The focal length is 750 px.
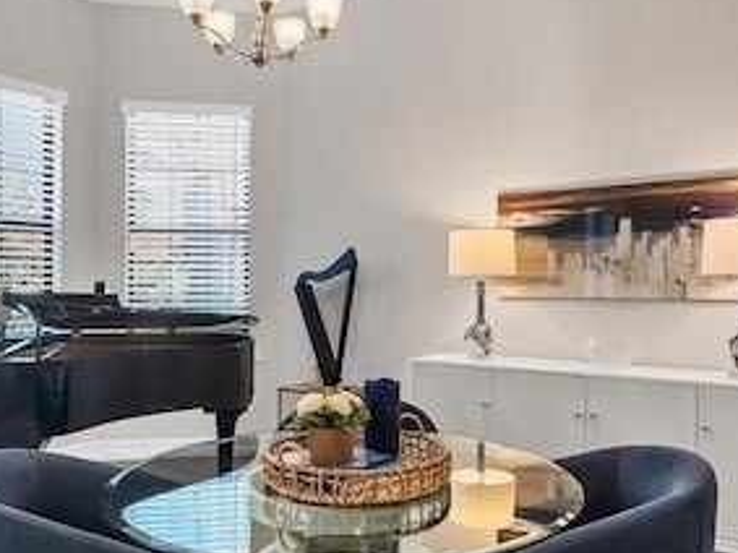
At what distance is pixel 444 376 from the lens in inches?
158

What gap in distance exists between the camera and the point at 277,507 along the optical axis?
182 centimetres

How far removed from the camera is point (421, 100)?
15.3 ft

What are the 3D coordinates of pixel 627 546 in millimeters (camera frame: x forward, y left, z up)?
(1623, -557, -583)

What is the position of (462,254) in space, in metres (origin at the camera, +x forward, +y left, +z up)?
(4.04, -0.50, 0.12)

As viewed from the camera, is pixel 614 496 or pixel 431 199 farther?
pixel 431 199

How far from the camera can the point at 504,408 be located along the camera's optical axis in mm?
3781

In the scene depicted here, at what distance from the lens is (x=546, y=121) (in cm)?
417

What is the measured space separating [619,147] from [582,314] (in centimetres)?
89

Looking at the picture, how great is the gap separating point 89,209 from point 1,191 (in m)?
0.58

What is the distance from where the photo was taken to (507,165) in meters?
4.32

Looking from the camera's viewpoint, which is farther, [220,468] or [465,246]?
[465,246]

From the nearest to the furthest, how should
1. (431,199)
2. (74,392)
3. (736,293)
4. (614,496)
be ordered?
(614,496), (74,392), (736,293), (431,199)

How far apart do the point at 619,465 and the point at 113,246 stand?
3873 mm

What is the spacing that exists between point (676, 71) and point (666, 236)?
0.81 m

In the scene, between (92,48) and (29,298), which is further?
(92,48)

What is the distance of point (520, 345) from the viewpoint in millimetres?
4201

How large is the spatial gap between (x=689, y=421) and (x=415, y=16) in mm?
2885

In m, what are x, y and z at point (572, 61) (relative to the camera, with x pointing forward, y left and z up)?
(4.08, -1.09, 1.15)

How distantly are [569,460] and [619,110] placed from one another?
7.46ft

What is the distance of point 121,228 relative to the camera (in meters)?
5.08

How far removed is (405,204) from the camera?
4725 millimetres

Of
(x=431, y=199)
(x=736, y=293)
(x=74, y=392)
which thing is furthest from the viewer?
(x=431, y=199)
